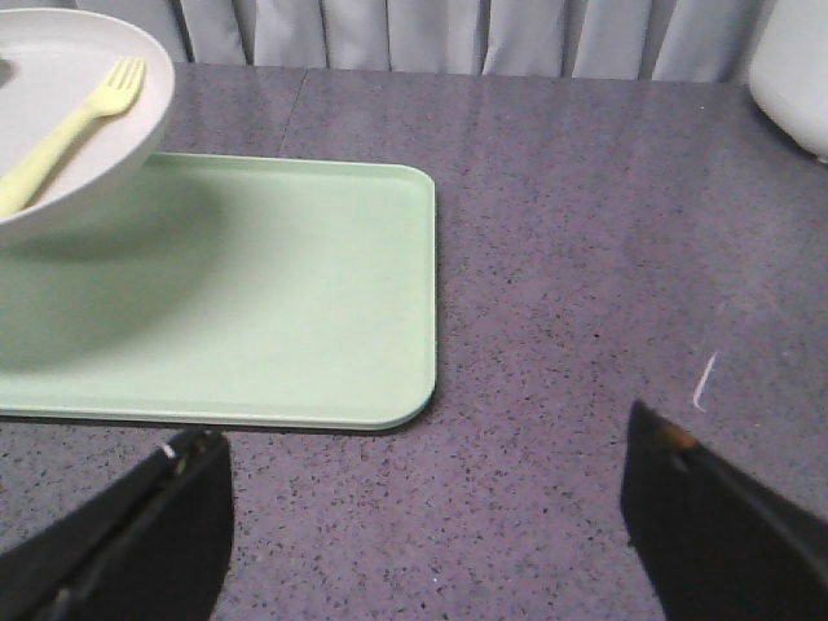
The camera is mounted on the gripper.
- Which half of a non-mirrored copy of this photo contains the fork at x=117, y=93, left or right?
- left
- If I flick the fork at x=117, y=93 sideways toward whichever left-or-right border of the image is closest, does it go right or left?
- left
